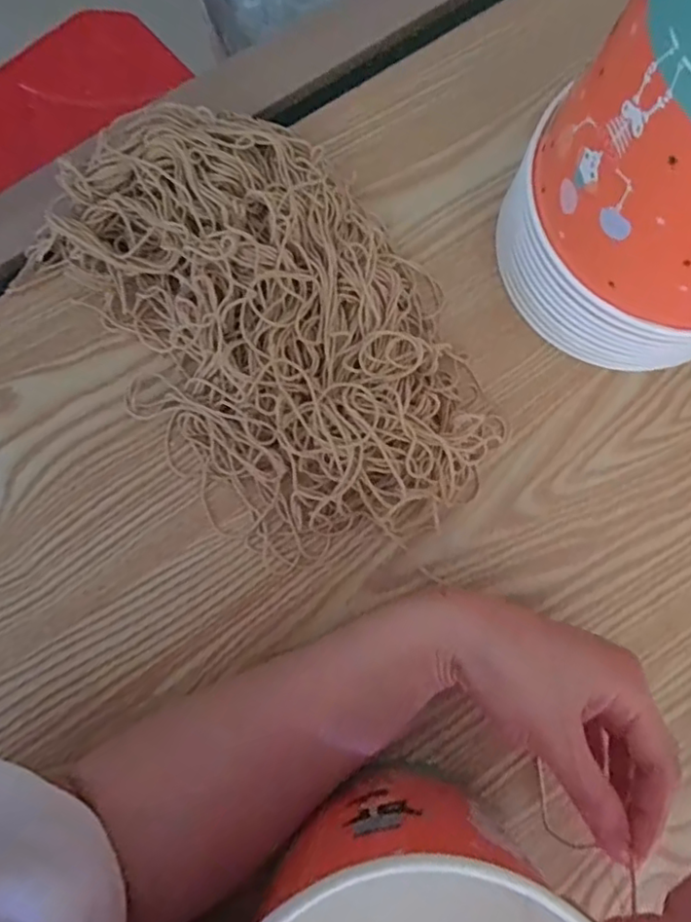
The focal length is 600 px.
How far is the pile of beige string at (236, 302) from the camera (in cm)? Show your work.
Edges: (100, 132), (437, 516)
Physical size ≈ 29.6 cm
Size in pixels = √((437 - 100)² + (516 - 132)²) = 511 px
Distance = focal length × physical size / size in pixels = 600 × 29.6 / 511 = 34.8 cm
